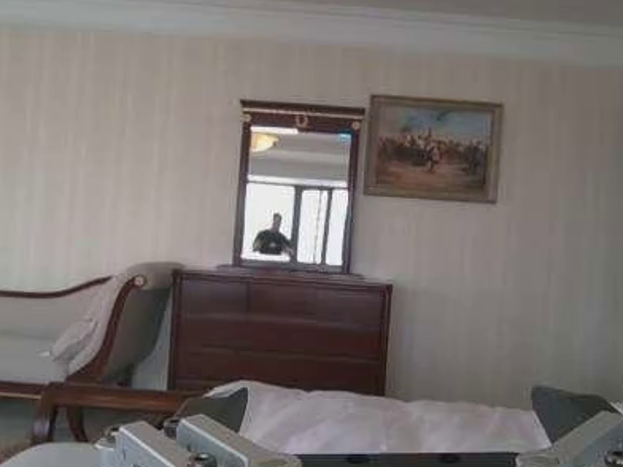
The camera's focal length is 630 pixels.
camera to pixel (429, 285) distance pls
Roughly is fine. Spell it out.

three hundred seventy-two centimetres

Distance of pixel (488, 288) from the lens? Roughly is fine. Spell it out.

three hundred seventy centimetres

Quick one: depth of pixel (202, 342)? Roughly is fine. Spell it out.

three hundred thirty-one centimetres

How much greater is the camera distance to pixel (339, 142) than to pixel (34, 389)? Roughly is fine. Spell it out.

sixty-seven centimetres

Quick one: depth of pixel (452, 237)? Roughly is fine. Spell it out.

three hundred seventy-three centimetres

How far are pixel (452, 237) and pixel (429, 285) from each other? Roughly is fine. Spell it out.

thirty-two centimetres

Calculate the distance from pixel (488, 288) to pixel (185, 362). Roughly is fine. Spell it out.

one hundred eighty centimetres

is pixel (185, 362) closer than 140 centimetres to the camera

no

